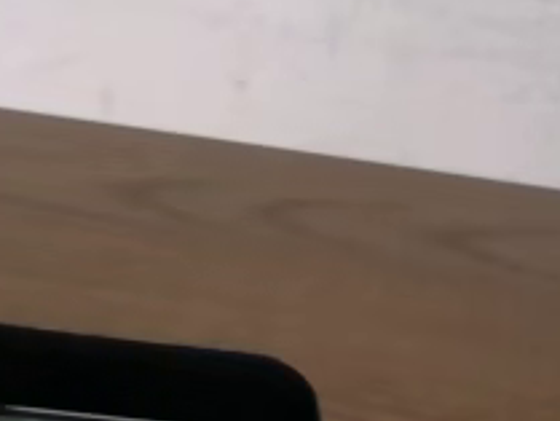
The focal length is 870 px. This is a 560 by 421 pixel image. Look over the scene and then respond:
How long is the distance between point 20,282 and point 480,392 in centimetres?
22.6

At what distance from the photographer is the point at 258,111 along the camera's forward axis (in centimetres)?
59.2

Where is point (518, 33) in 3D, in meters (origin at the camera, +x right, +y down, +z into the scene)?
(0.150, -0.112, 0.586)

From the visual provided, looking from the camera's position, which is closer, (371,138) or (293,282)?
(293,282)

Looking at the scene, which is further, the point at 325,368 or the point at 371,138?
the point at 371,138

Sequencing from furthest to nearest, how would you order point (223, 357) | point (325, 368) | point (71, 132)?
point (71, 132)
point (325, 368)
point (223, 357)

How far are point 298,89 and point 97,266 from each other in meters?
0.209

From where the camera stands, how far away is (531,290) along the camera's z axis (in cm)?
51.0

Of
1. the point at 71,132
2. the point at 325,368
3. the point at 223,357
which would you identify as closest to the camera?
the point at 223,357

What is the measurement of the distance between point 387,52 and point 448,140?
81 mm

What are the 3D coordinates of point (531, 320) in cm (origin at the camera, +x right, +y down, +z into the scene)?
(13.3, 6.0, 47.9)

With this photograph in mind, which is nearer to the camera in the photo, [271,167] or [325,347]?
[325,347]

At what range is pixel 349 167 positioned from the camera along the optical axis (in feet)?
2.025

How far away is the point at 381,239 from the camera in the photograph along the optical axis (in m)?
0.529

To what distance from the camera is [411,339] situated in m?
0.440

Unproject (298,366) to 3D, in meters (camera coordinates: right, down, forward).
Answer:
(0.008, 0.072, 0.403)

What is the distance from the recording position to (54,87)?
572 millimetres

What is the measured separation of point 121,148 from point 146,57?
6.1 cm

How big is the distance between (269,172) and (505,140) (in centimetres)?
16.7

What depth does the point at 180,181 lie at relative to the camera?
547mm

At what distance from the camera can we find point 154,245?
1.554 feet

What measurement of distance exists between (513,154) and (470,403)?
26.7 cm

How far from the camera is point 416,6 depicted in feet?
1.866
